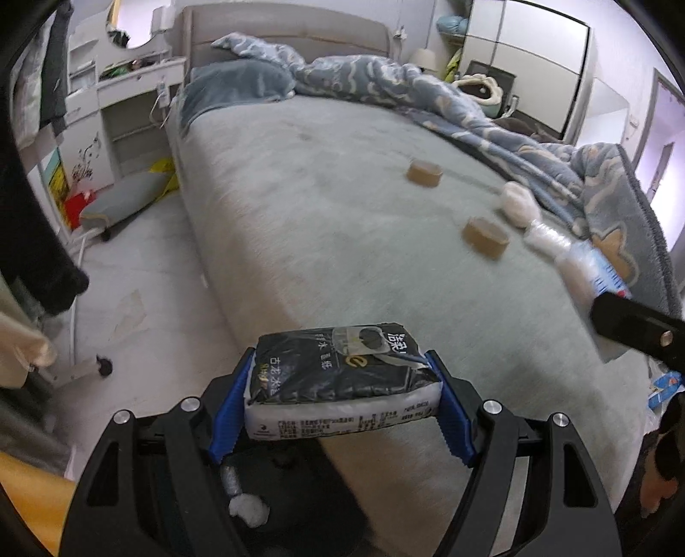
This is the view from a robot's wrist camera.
Prompt: Which object lies further away from the lens, pixel <402, 486> or pixel <363, 485>?
Response: pixel <363, 485>

Prompt: Quick one: pixel <397, 417> nearer the lens than pixel <321, 70>? Return a boolean.
Response: True

Prompt: Check which of pixel <146, 363> and pixel <336, 419> is farther from the camera.
Response: pixel <146, 363>

Prompt: How long would a straight line from pixel <397, 417> to pixel <321, 70> be (metres)?
Response: 1.090

